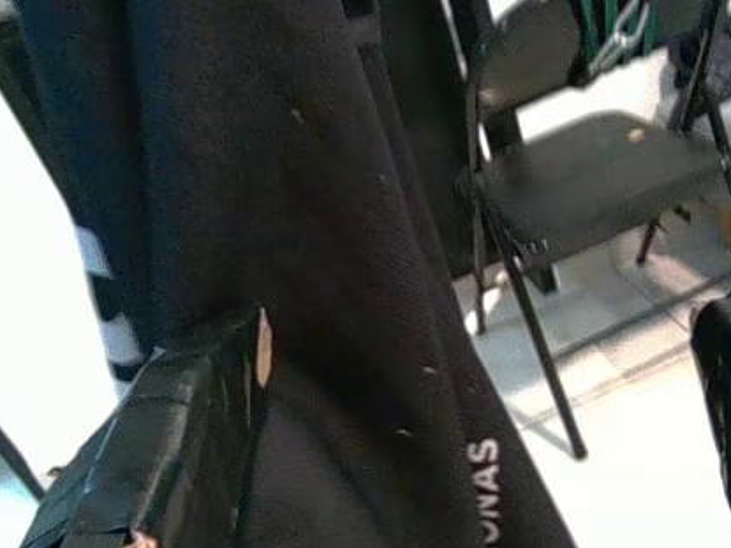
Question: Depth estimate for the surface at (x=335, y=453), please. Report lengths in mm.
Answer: about 117mm

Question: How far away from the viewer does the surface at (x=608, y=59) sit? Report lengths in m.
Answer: about 0.924m

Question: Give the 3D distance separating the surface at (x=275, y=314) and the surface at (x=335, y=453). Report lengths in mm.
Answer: about 28mm

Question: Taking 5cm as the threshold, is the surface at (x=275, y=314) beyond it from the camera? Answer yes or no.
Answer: yes

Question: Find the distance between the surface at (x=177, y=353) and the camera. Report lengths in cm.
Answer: about 8.8cm

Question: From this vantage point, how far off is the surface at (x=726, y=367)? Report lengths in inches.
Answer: about 3.5in

